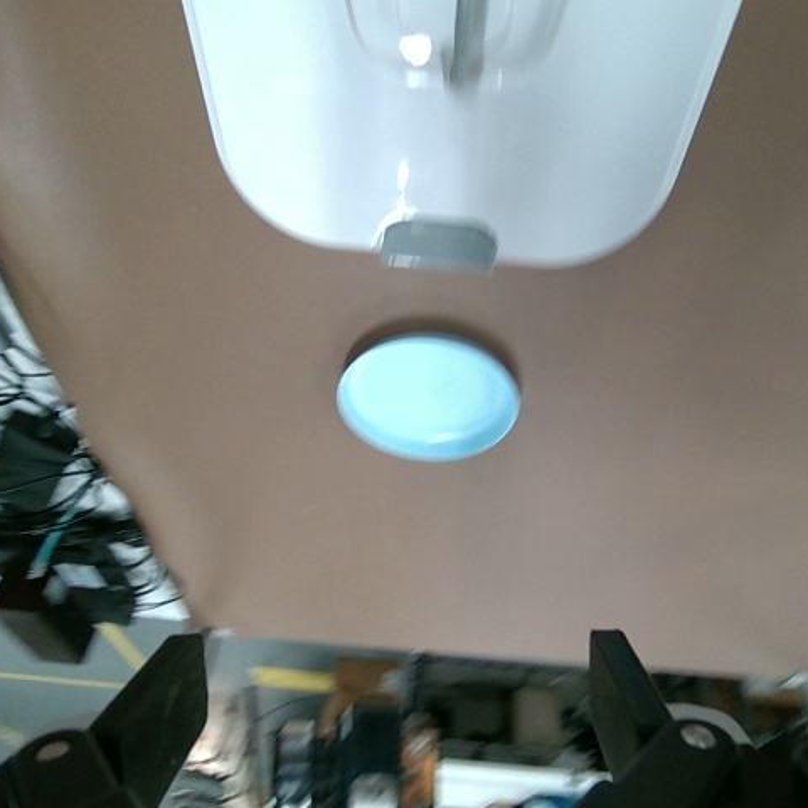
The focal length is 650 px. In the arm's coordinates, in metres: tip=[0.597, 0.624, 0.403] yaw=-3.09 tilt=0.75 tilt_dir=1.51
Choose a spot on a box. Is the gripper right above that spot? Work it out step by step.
Box: pixel (453, 118)
Spot straight below the gripper: (463, 150)
Error right in the image ≈ -0.005 m
Error up in the image ≈ 0.016 m
Image right, in the arm's axes = (cos(yaw), sin(yaw)) = (cos(-3.09), sin(-3.09)) = (-0.999, -0.052)
Image up, in the arm's axes = (-sin(yaw), cos(yaw)) = (0.052, -0.999)
Move = error right × image right + error up × image up = -0.005 × (-0.999, -0.052) + 0.016 × (0.052, -0.999) = (0.006, -0.016) m
Goal = tip + move = (0.597, 0.624) + (0.006, -0.016) = (0.603, 0.608) m
Distance to move = √(0.006² + (-0.016)²) = 0.017 m
Lined up (within 0.02 m)? 0.017 < 0.02, so yes
